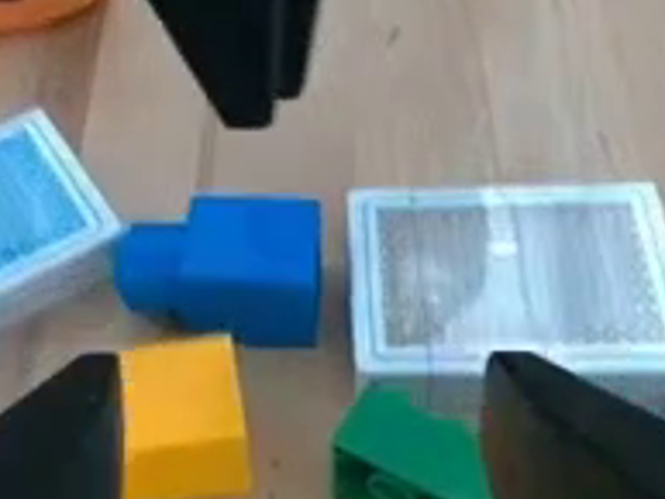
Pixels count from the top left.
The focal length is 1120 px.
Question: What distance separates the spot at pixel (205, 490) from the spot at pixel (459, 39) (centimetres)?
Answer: 20.0 centimetres

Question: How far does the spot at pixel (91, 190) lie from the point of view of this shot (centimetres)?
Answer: 34.0 centimetres

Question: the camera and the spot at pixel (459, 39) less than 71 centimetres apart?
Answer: Yes

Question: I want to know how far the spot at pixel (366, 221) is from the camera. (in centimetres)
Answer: 33.3 centimetres

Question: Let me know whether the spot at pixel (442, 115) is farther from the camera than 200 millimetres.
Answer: Yes

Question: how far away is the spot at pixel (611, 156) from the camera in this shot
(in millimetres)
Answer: 374 millimetres

